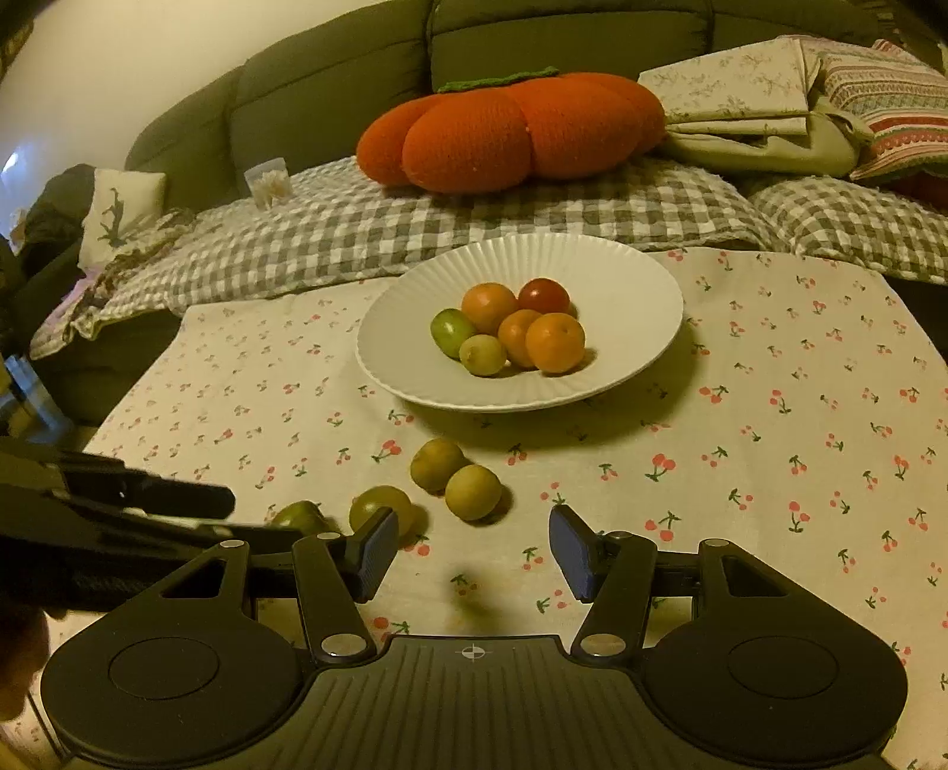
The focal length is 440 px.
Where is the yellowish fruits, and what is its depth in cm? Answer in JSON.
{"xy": [471, 492], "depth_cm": 20.1}
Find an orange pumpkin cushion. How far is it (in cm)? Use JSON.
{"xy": [510, 134], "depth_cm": 34.3}
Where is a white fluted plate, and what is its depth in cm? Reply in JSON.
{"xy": [640, 285], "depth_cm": 28.3}
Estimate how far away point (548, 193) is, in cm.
40.0
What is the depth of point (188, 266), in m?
0.52
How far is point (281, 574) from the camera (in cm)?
8.3
